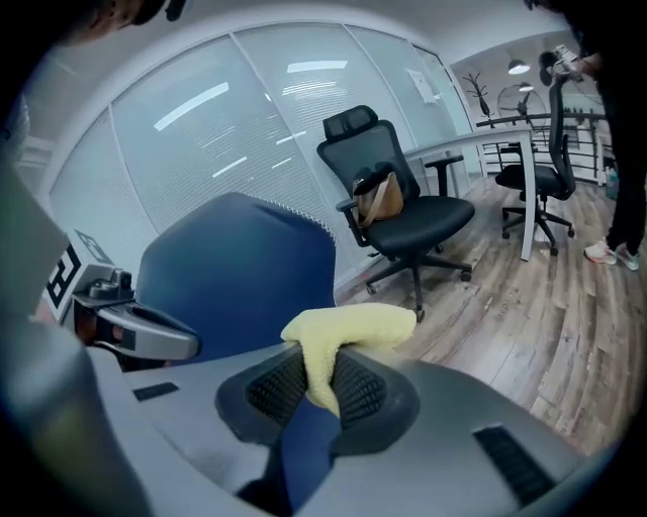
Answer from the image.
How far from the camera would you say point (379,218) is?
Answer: Point (379,218) lies at roughly 76.2 cm from the camera.
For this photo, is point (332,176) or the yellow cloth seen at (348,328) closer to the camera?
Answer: Depth-wise, of point (332,176) and the yellow cloth seen at (348,328), the nearer is the yellow cloth seen at (348,328).
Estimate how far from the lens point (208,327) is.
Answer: The photo places point (208,327) at a depth of 23.9 cm.
